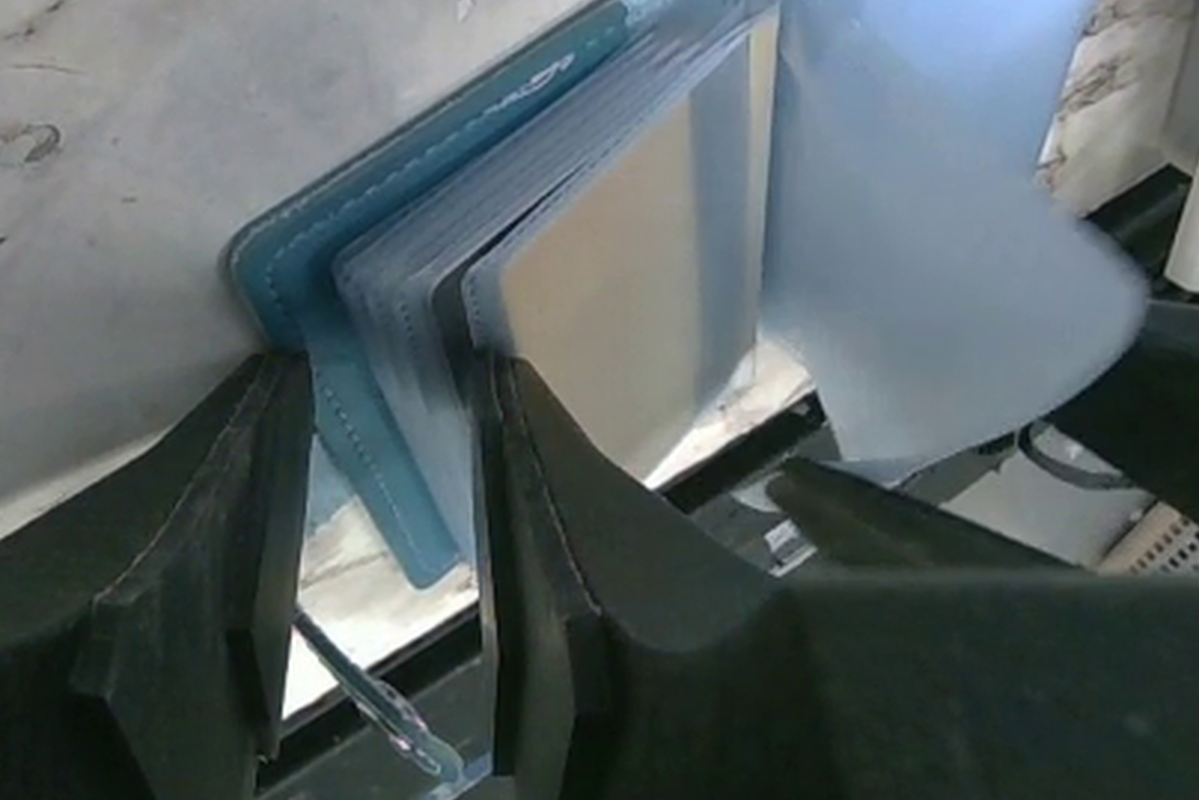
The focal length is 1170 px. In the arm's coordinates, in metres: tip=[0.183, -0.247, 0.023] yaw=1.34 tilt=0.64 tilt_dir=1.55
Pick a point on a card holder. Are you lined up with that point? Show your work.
Card holder: pixel (284, 257)
Where the gripper would land if lowered straight down: (388, 382)
Gap right in the picture ≈ -0.009 m
Gap up in the picture ≈ 0.021 m
Picture right, in the arm's axes = (cos(yaw), sin(yaw)) = (cos(1.34), sin(1.34)) = (0.229, 0.973)
Picture up, in the arm's axes = (-sin(yaw), cos(yaw)) = (-0.973, 0.229)
Move = gap right × picture right + gap up × picture up = -0.009 × (0.229, 0.973) + 0.021 × (-0.973, 0.229) = (-0.022, -0.004) m
New position = tip + move = (0.183, -0.247) + (-0.022, -0.004) = (0.161, -0.251) m
Length of the move = √((-0.022)² + (-0.004)²) = 0.022 m
Lined up (within 0.02 m)? 0.022 ≥ 0.02, so no
